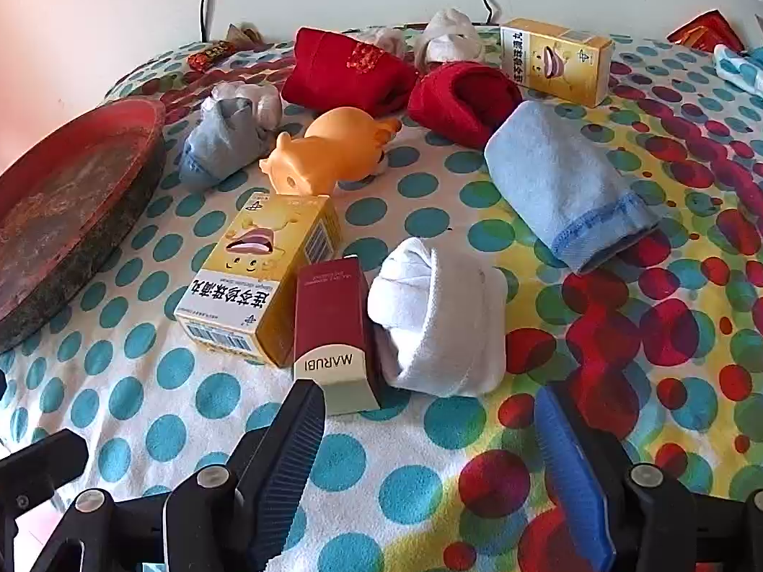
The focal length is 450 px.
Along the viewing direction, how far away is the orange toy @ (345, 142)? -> It's about 23.8 centimetres away.
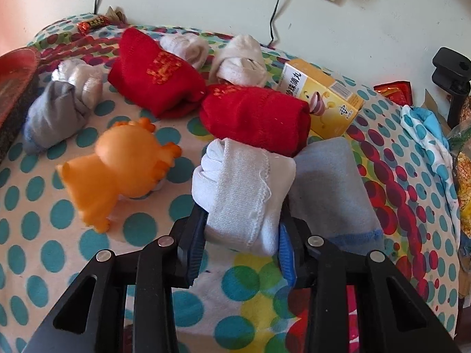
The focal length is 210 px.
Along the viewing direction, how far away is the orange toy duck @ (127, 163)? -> It's about 10.7 centimetres away.
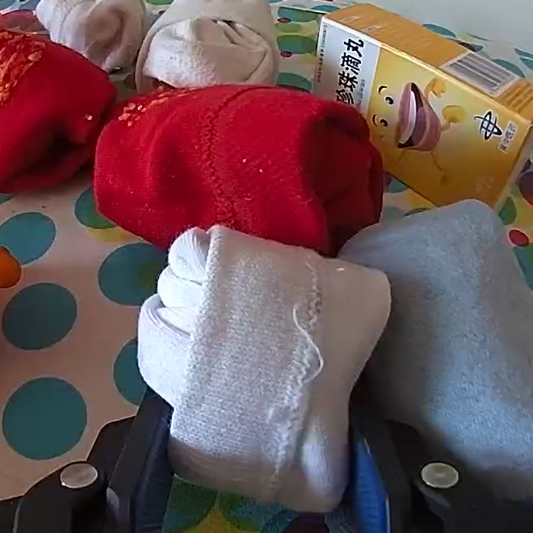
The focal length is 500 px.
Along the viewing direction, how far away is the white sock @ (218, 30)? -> It's about 16.2 centimetres away.
